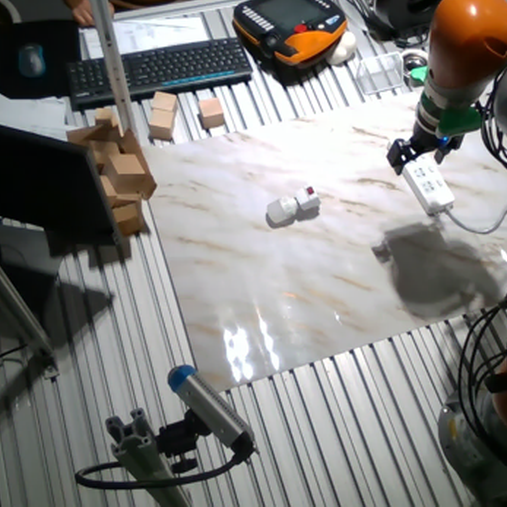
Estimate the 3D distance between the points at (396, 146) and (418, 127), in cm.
5.8
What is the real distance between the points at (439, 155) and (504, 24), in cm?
40.3
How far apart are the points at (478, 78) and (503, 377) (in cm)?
45.3
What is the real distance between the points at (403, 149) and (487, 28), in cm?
33.0
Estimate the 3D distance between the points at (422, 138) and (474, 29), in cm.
29.0
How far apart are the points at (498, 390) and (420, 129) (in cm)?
48.8
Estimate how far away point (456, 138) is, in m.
1.270
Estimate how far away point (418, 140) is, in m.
1.234
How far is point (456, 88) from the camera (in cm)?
105.1
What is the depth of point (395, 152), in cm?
125.1
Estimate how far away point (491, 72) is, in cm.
100.7
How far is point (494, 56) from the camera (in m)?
0.977
